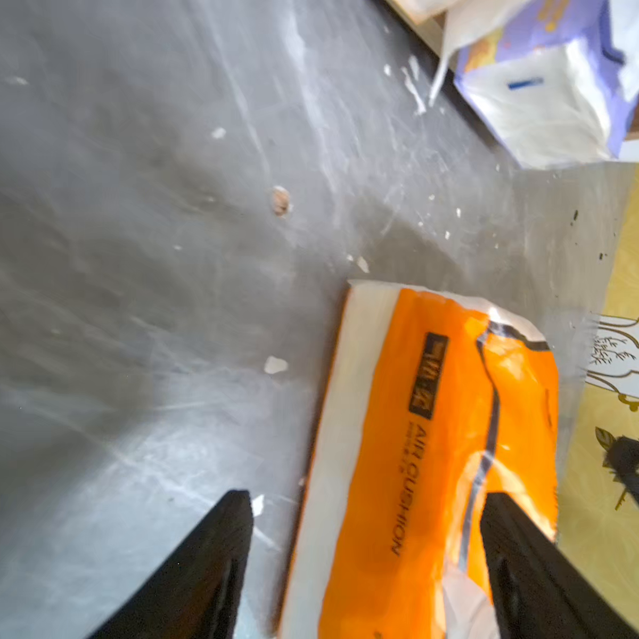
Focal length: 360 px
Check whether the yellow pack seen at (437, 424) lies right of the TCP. yes
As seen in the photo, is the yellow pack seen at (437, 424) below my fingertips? no
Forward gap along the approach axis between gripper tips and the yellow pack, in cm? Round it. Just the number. 3
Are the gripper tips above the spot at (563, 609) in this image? yes
